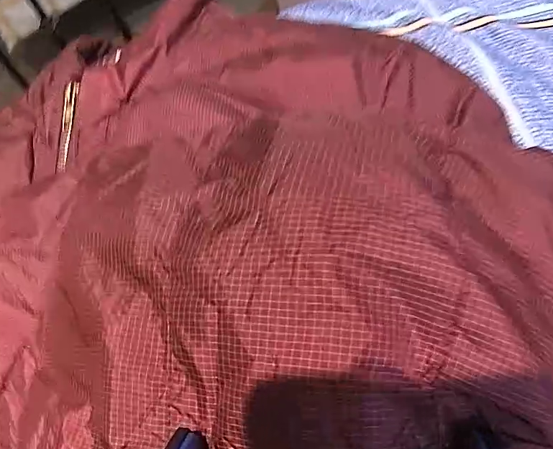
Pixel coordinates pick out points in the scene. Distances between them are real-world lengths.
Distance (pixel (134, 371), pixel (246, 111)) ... 14.9 cm
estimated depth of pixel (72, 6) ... 101.9 cm
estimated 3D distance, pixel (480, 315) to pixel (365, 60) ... 17.2 cm
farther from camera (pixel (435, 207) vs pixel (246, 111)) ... pixel (246, 111)
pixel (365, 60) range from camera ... 23.6 cm
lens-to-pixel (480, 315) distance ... 11.1 cm
